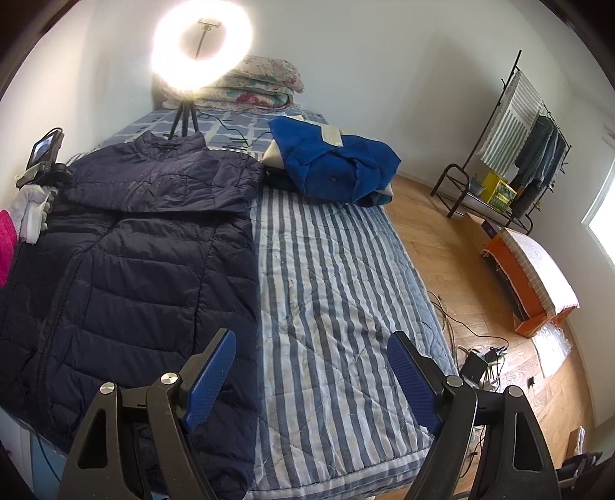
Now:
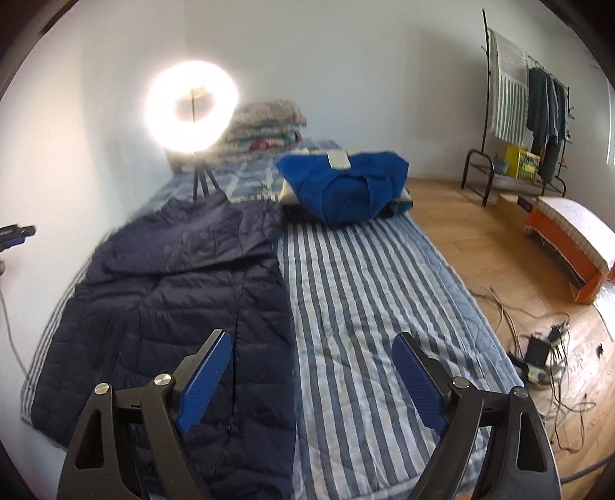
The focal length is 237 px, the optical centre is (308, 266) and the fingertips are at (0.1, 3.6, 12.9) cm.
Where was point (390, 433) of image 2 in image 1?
[348, 423]
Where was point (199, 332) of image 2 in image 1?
[158, 289]
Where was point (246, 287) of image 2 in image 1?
[214, 246]
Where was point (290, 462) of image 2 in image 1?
[253, 446]
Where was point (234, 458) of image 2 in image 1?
[196, 440]
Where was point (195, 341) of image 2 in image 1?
[153, 299]
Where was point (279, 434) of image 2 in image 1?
[242, 415]
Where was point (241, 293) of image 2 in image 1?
[208, 251]
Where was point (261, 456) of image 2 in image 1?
[224, 439]
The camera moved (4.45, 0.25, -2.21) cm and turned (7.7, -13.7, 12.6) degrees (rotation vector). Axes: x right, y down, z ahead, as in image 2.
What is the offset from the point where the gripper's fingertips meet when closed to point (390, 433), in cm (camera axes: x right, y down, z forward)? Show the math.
Match in image 1: (348, 423)
Lens distortion: large, but it has little effect on this depth
Corrected for the turn = (348, 423) rotated by (-7.7, 13.7, -12.6) degrees = (464, 470)
Disparity in x = 464 − 390 = 74 px
Pixels from centre = 464 − 308 = 156 px
Depth = (focal length × move right − pixels from centre × move ahead) ÷ disparity = (237 × 4.45 − 156 × (-2.21)) ÷ 74 = (1054.65 − (-344.76)) ÷ 74 = 1399.41 ÷ 74 = 18.9 cm
Right of the camera ≈ 8.5 cm
Down from the camera ≈ 17.3 cm
From the fingertips = (right, down, depth) − fingertips = (8.5, 17.3, 18.9) − (0.1, 3.6, 12.9) = (8.4, 13.7, 6.0) cm
Between the fingers? no
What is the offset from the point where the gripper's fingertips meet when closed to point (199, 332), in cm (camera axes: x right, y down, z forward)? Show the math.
Match in image 1: (158, 289)
Lens distortion: too large to triangulate
Depth ≈ 29.0 cm
Right of the camera ≈ -14.9 cm
Down from the camera ≈ 9.1 cm
From the fingertips = (right, down, depth) − fingertips = (-14.9, 9.1, 29.0) − (0.1, 3.6, 12.9) = (-15.0, 5.5, 16.1) cm
Between the fingers? no
